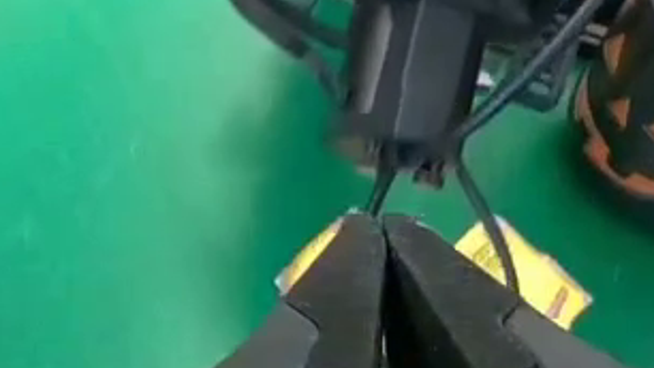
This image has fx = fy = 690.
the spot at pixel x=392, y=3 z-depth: 0.26 m
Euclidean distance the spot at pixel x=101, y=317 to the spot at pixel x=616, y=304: 0.30 m
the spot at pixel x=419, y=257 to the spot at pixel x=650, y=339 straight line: 0.38 m
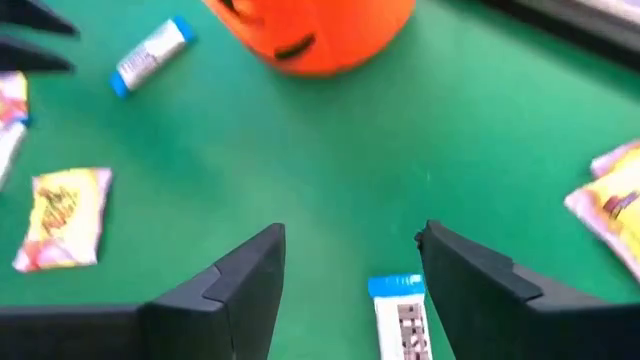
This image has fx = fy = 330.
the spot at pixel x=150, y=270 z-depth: 0.25 m
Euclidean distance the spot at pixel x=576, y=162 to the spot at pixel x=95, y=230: 0.36 m
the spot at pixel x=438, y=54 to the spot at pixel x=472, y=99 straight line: 0.05 m
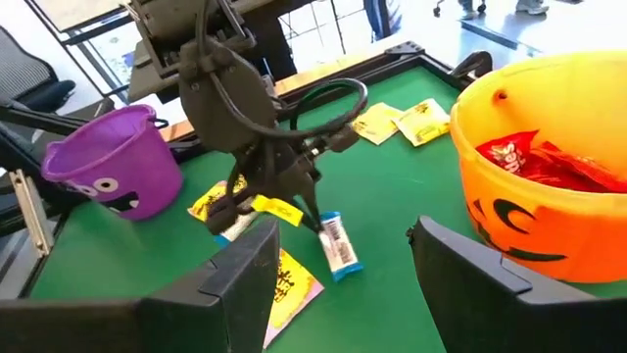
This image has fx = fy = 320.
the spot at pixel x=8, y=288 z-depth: 0.48 m
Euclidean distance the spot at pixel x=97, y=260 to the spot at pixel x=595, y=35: 2.65 m
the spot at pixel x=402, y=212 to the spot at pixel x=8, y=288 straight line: 0.59 m
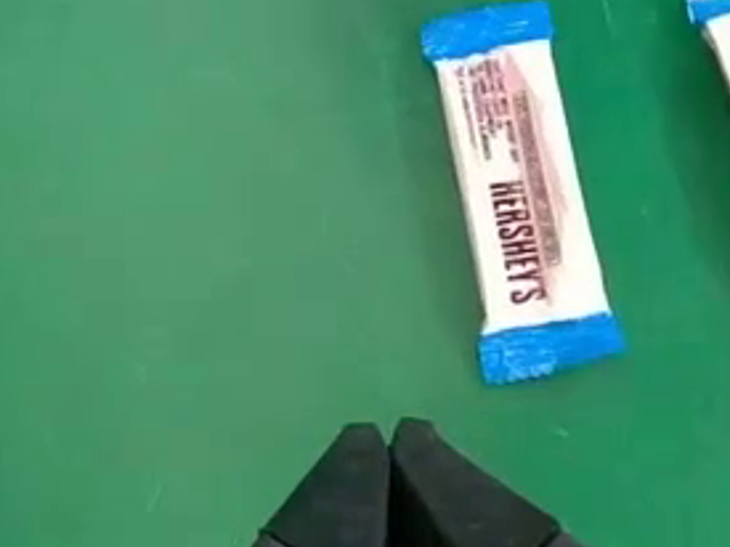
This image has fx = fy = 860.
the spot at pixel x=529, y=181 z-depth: 0.22 m
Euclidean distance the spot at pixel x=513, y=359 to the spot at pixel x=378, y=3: 0.10 m
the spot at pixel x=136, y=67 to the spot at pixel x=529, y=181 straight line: 0.11 m
